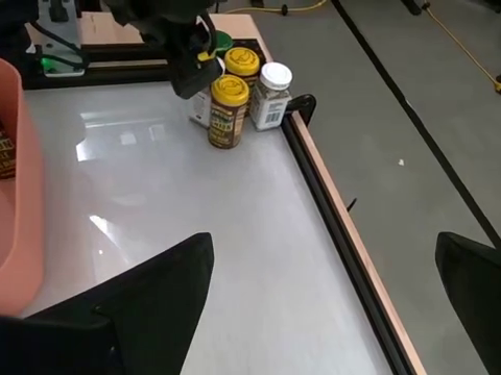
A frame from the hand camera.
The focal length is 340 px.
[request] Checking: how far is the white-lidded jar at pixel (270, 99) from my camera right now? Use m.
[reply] About 0.504 m.
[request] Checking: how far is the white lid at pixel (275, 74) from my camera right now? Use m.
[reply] About 0.486 m.
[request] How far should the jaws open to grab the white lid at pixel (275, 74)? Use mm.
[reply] About 46 mm.
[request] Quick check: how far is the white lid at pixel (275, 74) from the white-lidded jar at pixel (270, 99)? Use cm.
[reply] About 3.7 cm.
